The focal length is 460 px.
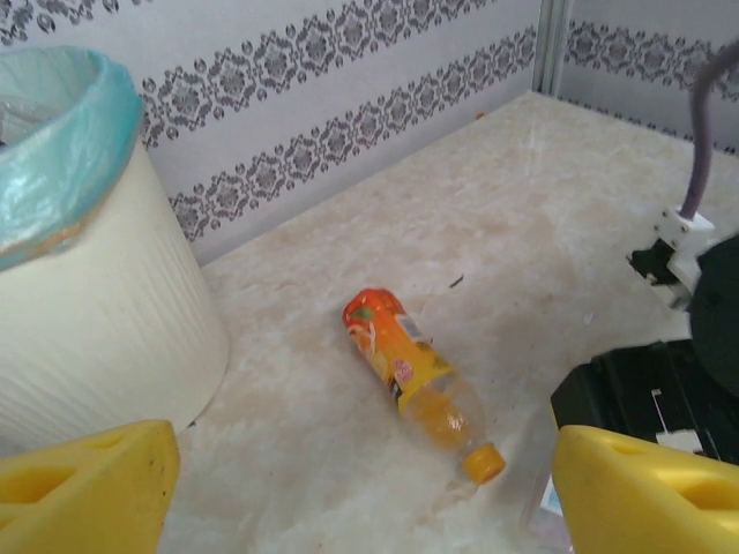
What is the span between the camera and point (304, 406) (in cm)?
44.7

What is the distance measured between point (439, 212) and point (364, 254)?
0.124m

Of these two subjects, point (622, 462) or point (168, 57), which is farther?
point (168, 57)

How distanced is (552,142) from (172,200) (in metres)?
0.563

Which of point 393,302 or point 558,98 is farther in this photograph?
point 558,98

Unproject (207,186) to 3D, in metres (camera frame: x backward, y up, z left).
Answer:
(-0.579, 0.121, 0.197)

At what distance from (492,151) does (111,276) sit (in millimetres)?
584

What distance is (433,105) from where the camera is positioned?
73.8 centimetres

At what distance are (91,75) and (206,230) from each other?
0.878ft

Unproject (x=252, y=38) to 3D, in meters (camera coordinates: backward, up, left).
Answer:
(-0.520, 0.280, 0.126)

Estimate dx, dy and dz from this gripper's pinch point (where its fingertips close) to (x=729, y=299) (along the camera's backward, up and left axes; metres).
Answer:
(-0.051, 0.028, -0.117)

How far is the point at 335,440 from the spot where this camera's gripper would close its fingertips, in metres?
0.344

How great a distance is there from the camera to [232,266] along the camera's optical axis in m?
0.610

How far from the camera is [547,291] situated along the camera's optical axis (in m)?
0.502

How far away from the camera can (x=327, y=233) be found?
2.064ft

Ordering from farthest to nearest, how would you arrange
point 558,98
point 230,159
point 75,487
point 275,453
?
1. point 558,98
2. point 230,159
3. point 275,453
4. point 75,487

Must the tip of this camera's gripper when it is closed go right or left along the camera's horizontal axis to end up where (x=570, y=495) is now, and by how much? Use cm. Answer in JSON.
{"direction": "right", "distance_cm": 4.0}

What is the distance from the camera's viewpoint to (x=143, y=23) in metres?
0.451

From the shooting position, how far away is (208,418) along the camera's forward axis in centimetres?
45.3

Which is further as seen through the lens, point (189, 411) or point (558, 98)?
point (558, 98)

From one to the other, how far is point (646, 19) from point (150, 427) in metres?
0.868

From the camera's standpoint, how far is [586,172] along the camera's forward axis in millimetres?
640

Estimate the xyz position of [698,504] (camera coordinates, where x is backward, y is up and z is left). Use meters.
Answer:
(-0.072, -0.036, -0.054)

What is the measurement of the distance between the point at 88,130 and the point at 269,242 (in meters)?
0.361

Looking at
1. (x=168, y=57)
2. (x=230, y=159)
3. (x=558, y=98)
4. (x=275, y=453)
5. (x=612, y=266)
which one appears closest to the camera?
(x=275, y=453)

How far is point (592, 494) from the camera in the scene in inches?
3.14

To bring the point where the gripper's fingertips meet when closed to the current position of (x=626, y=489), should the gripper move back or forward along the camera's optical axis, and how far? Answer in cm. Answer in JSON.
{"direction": "back", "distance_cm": 2.4}
